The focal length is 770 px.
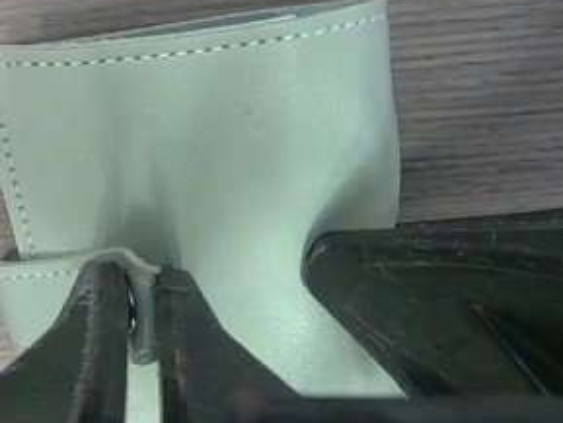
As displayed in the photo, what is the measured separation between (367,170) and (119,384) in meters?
0.078

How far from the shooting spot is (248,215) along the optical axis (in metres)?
0.152

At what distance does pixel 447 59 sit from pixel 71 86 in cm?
7.5

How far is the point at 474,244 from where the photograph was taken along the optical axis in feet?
0.412

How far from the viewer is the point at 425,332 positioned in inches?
5.39

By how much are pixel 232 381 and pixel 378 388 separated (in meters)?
0.093

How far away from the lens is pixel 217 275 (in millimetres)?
157

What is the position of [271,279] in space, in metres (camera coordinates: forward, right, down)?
(0.159, -0.002, 0.014)

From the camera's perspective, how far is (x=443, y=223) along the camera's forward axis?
148 millimetres

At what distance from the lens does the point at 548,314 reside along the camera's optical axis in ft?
0.379

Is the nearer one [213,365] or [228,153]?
[213,365]

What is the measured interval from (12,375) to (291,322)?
0.084 m

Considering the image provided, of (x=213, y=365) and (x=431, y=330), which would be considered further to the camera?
(x=431, y=330)

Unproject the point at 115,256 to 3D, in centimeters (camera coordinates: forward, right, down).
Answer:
(14.8, -3.3, 0.9)

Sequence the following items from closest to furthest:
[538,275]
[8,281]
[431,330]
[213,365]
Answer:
[213,365]
[538,275]
[431,330]
[8,281]

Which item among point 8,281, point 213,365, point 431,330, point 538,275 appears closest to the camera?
point 213,365

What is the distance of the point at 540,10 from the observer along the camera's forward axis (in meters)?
0.159

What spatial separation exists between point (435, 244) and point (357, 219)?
29 millimetres

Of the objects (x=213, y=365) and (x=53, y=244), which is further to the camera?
(x=53, y=244)

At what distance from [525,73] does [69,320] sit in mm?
106

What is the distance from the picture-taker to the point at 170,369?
3.64 inches

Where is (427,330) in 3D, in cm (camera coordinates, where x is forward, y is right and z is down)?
(13.6, 2.4, 2.0)

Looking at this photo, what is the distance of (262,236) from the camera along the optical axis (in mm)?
155
